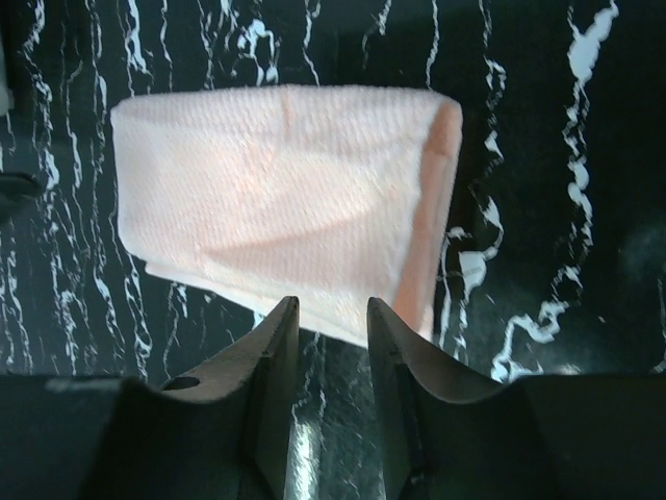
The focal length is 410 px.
Q1. Please say if the towel at (269, 193) is on the left or right of the tool.
A1. Left.

